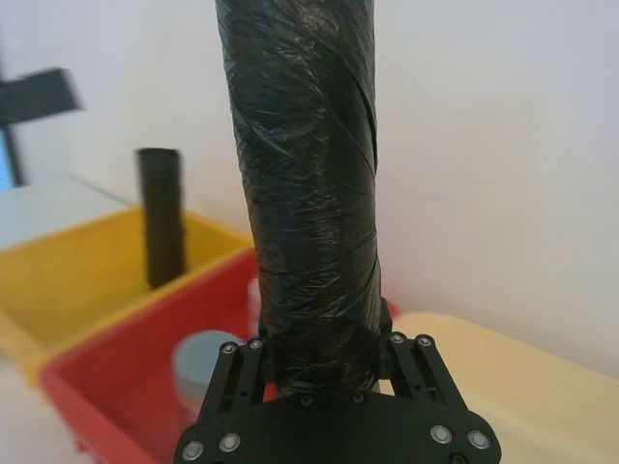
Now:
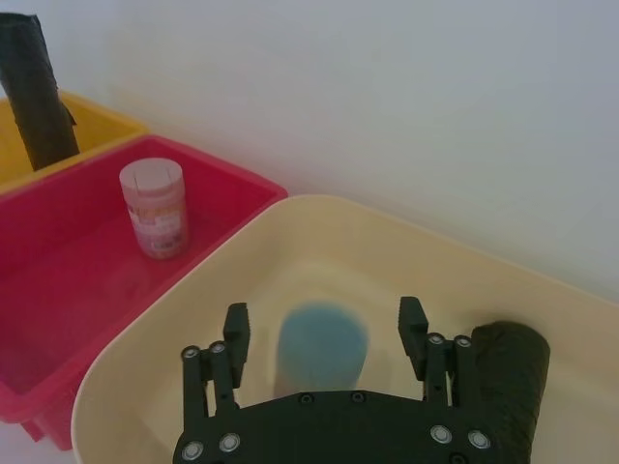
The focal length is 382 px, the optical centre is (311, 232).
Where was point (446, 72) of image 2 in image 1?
[548, 209]
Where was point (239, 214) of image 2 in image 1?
hidden
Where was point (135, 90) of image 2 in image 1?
[231, 202]
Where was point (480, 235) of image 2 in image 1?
[581, 352]
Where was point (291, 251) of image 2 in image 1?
hidden
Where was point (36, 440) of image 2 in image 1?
out of view
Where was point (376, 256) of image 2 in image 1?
[482, 371]
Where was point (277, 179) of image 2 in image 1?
hidden
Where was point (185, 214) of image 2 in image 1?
hidden
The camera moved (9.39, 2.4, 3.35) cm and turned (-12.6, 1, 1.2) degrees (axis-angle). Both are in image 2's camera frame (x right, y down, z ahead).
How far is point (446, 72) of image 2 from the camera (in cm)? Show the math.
In image 1: (548, 209)
Lens distortion: small
Corrected for the turn = (548, 209) rotated by (12.6, -1, -1.2) degrees = (547, 118)
Shift in x = 547 - 446 = 101 px
Pixels from centre = 547 - 311 = 236 px
Depth = (focal length * move right - pixels from centre * move ahead) / shift = (382 * 9.39 - 236 * 3.35) / 101 = (3586.98 - 790.6) / 101 = 2796.38 / 101 = 27.7 cm
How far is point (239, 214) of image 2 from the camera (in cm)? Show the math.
In image 1: hidden, so can't triangulate
Estimated depth ~ 36.4 cm
